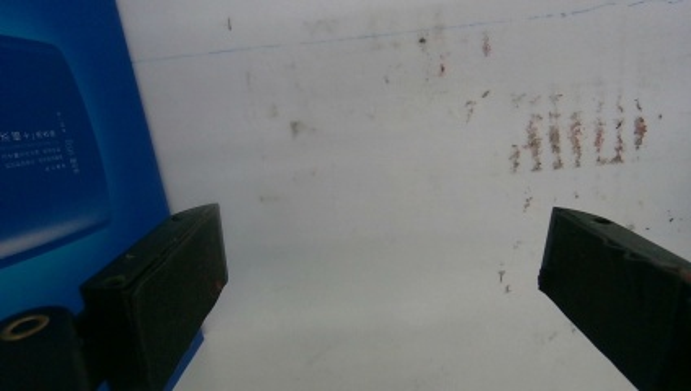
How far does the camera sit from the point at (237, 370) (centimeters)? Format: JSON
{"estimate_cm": 22.1}
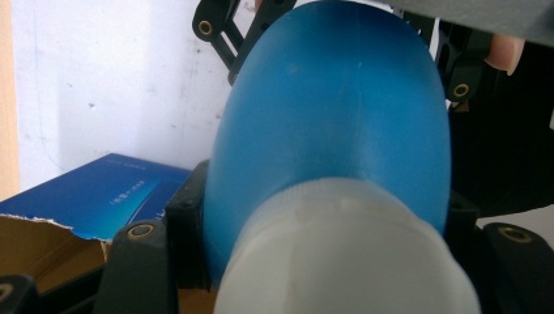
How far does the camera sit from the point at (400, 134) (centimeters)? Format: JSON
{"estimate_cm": 7.7}
